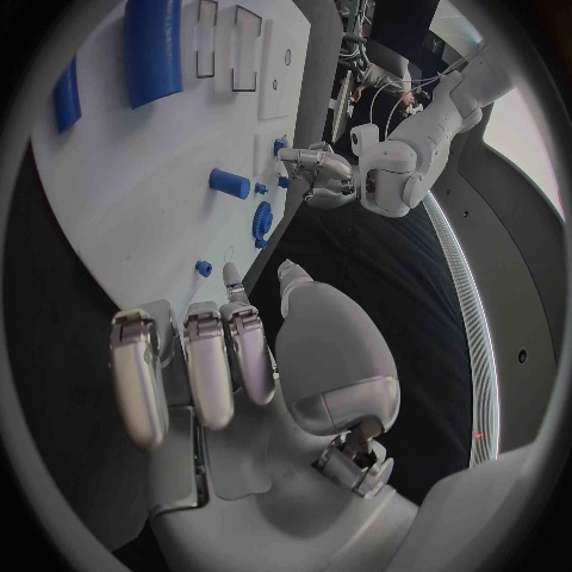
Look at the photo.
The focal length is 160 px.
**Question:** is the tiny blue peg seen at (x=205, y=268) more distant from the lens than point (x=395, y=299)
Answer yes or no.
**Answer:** No

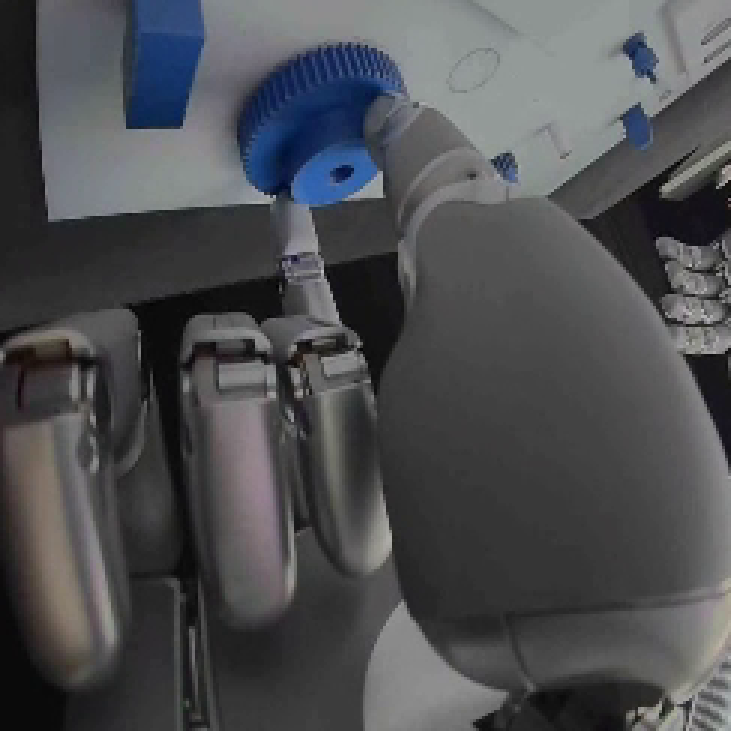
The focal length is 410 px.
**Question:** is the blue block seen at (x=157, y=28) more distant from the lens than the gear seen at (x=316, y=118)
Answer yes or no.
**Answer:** No

